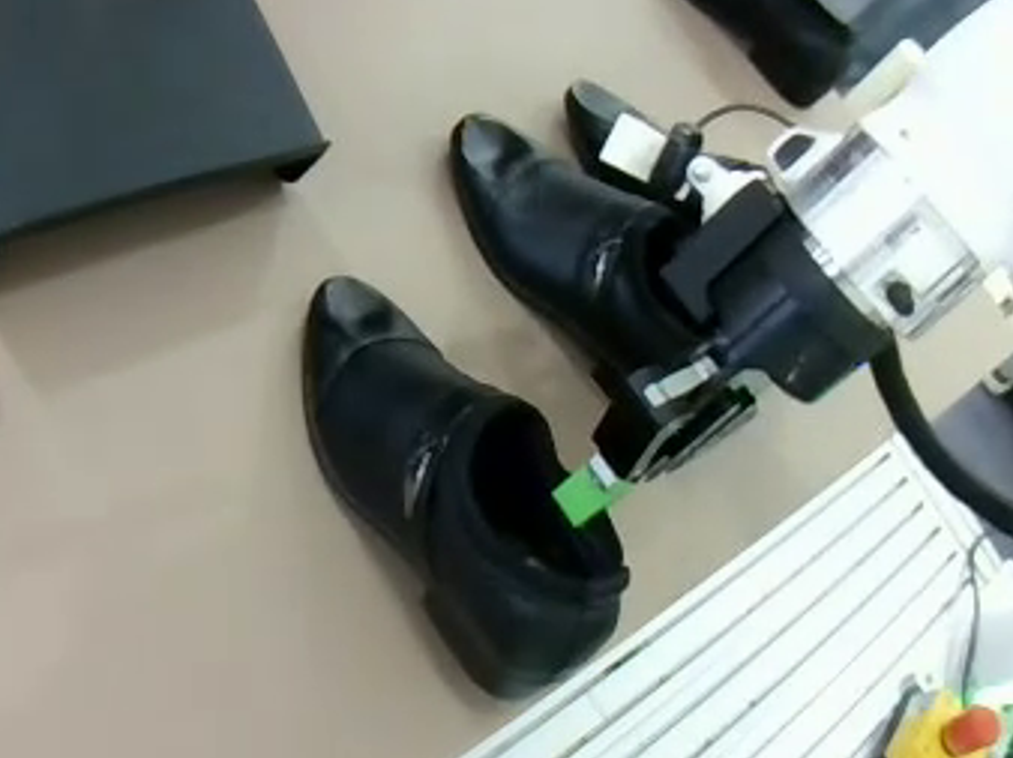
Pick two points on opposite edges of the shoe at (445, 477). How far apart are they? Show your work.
True size ~ 10.3 cm
Edges: (374, 530), (536, 412)
Size in pixels = sqrt((536 - 374)**2 + (530 - 412)**2) = 200 px
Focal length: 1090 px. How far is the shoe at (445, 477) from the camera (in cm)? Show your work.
Distance = focal length * true size / size in pixels = 1090 * 10.3 / 200 = 56.1 cm
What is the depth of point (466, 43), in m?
0.804
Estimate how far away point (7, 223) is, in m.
0.522
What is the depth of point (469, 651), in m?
0.546
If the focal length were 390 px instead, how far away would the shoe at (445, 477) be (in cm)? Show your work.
Distance = focal length * true size / size in pixels = 390 * 10.3 / 200 = 20.1 cm
